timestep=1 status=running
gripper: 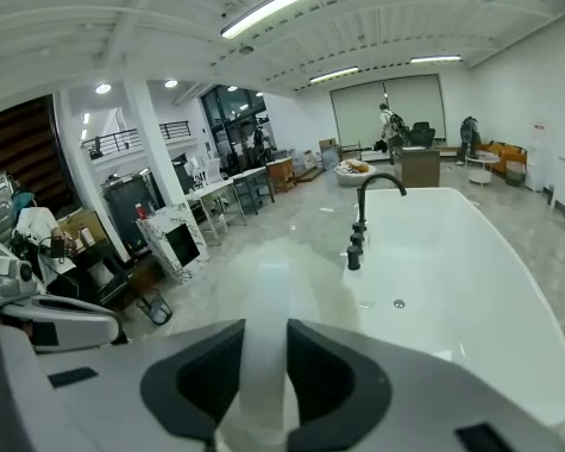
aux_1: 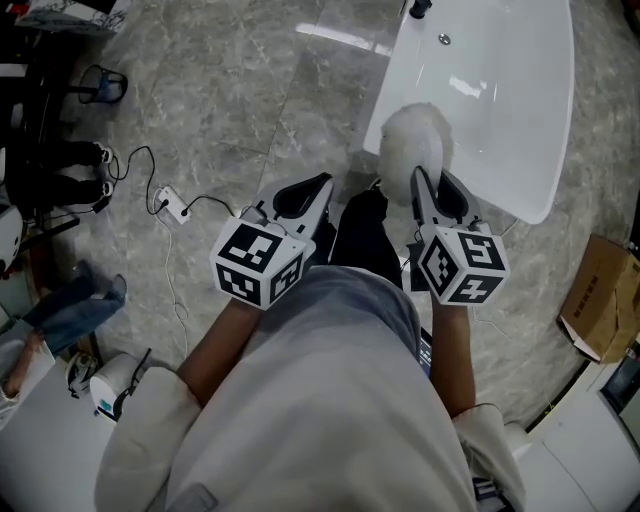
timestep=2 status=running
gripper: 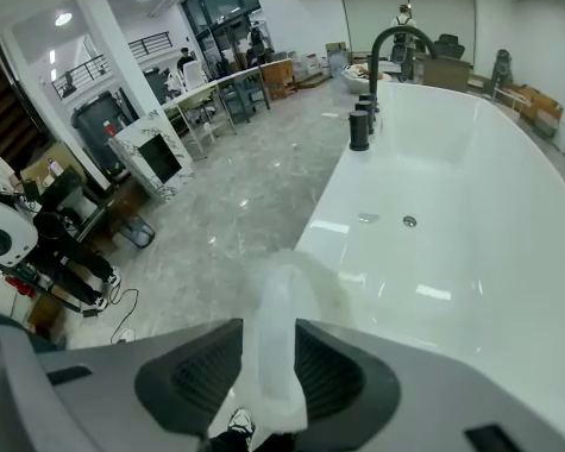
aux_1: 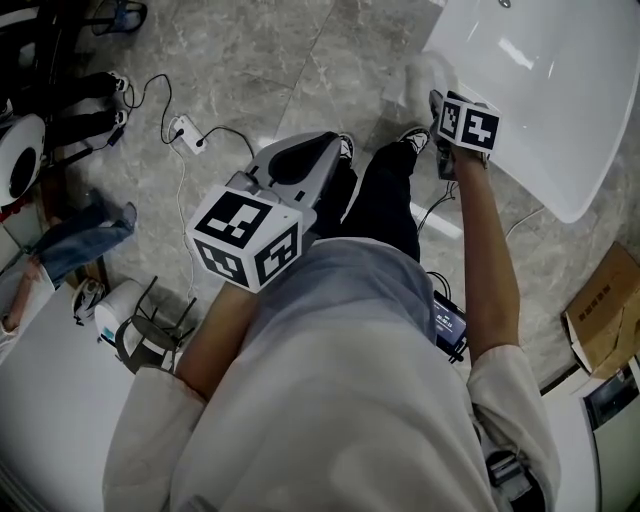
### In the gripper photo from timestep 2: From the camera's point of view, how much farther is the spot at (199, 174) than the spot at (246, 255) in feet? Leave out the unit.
2.8

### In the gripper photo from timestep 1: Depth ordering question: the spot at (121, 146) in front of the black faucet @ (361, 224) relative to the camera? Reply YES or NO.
NO

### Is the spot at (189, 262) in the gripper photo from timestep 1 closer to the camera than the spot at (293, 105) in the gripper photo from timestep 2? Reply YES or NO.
YES

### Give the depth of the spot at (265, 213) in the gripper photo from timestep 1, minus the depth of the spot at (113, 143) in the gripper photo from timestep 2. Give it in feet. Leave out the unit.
6.7

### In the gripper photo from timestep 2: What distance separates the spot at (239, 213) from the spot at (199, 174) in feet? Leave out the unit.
3.2

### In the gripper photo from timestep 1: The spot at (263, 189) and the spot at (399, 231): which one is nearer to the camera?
spot at (399, 231)

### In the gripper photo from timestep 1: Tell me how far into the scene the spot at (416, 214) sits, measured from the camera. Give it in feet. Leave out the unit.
3.9

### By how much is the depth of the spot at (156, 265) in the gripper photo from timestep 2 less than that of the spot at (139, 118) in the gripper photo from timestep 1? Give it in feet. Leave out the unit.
1.9

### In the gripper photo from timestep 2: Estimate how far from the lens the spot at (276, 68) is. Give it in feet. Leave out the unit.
9.6

